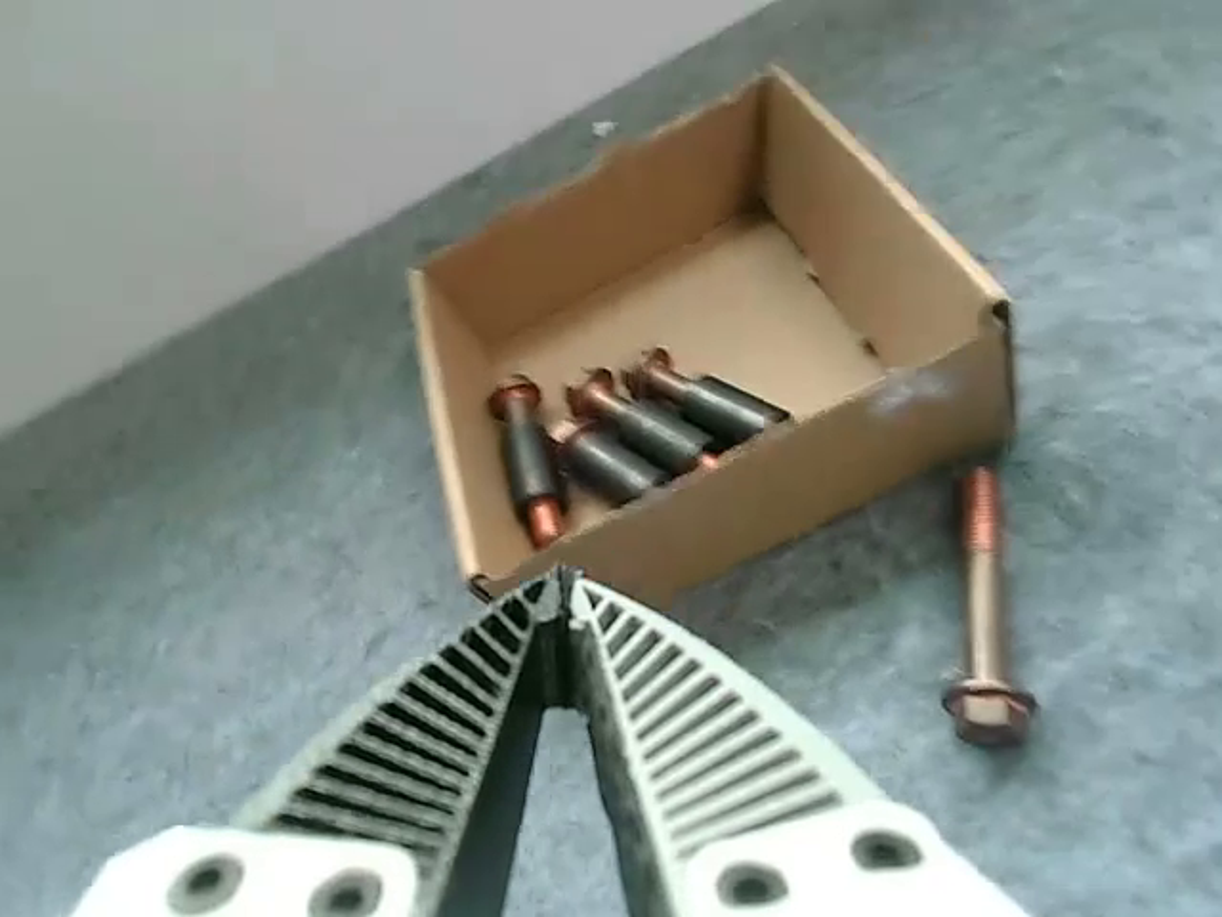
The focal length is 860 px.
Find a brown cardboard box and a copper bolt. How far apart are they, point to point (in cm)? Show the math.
Brown cardboard box: pixel (739, 239), depth ≈ 33.5 cm
Copper bolt: pixel (990, 711), depth ≈ 19.2 cm
Offset across the image ≈ 14.5 cm
Depth offset = 33.5 - 19.2 = 14.3 cm
Total distance = √(offset across the image² + depth offset²) = √(14.5² + 14.3²) = 20.4 cm
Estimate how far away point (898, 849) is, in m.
0.076
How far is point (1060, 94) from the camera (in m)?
0.314
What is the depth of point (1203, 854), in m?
0.174
